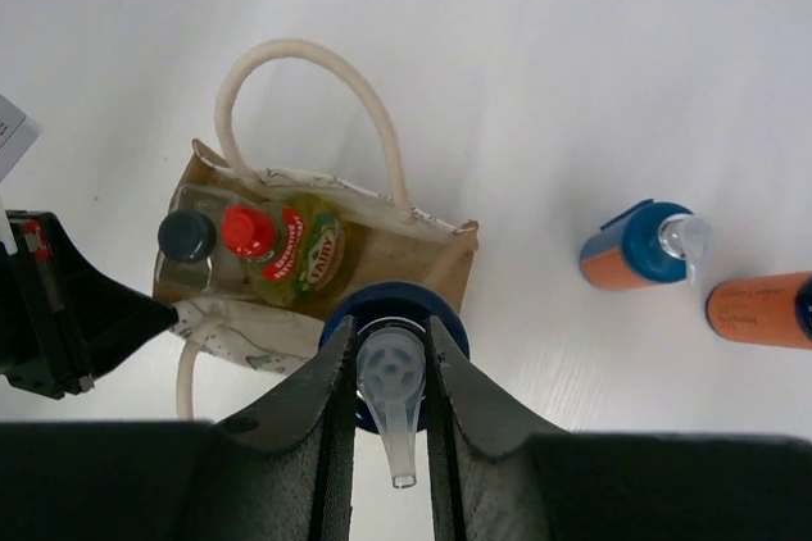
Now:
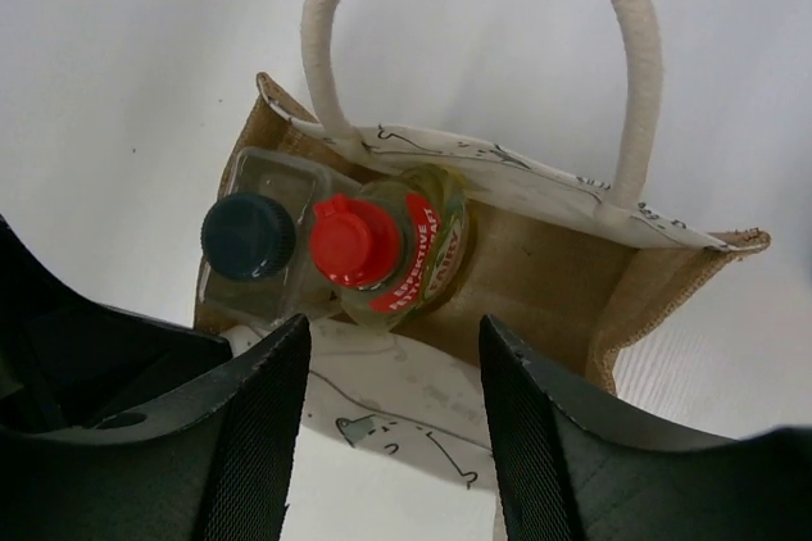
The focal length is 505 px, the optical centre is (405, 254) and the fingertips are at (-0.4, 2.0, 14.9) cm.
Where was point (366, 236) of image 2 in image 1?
[251, 226]
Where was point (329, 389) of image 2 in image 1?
[242, 340]
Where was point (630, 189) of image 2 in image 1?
[400, 199]
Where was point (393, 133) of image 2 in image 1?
[277, 173]
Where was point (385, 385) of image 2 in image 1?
[282, 339]
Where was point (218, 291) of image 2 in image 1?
[168, 273]
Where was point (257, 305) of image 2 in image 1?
[193, 281]
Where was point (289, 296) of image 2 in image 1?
[213, 275]
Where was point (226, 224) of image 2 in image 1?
[174, 227]
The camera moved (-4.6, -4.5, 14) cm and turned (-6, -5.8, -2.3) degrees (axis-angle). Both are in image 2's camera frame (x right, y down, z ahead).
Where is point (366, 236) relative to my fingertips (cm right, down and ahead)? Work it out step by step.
Same point in image 1: (251, 226)
Lens distortion: small
Without the rotation = (251, 226) rotated by (6, 5.8, 2.3) degrees = (306, 169)
Disparity in y = 169 - 236 = -67 px
Pixels from centre = 169 - 254 = -85 px
Depth = (focal length * move down - pixels from centre * move ahead) / disparity = (505 * (-4.5) - (-85) * 14) / (-67) = (-2272.5 - (-1190)) / (-67) = -1082.5 / (-67) = 16.2 cm
Right of the camera = (x - centre x) * depth / focal length = (366 - 405) * 16.2 / 505 = -1.3 cm
Down from the camera = (y - centre y) * depth / focal length = (236 - 254) * 16.2 / 505 = -0.6 cm
From the fingertips = (right, down, depth) - fingertips = (-1.3, -0.6, 16.2) - (-0.4, 2.0, 14.9) = (-0.9, -2.6, 1.3) cm
Between the fingers? no
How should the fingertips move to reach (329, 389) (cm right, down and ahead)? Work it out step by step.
Same point in image 1: (242, 340)
Lens distortion: small
Without the rotation = (242, 340) rotated by (6, 5.8, 2.3) degrees = (296, 279)
Disparity in y = 279 - 389 = -110 px
Pixels from centre = 279 - 254 = 25 px
Depth = (focal length * move down - pixels from centre * move ahead) / disparity = (505 * (-4.5) - 25 * 14) / (-110) = (-2272.5 - 350) / (-110) = -2622.5 / (-110) = 23.8 cm
Right of the camera = (x - centre x) * depth / focal length = (329 - 405) * 23.8 / 505 = -3.6 cm
Down from the camera = (y - centre y) * depth / focal length = (389 - 254) * 23.8 / 505 = 6.4 cm
From the fingertips = (right, down, depth) - fingertips = (-3.6, 6.4, 23.8) - (-0.4, 2.0, 14.9) = (-3.2, 4.4, 8.9) cm
Between the fingers? no
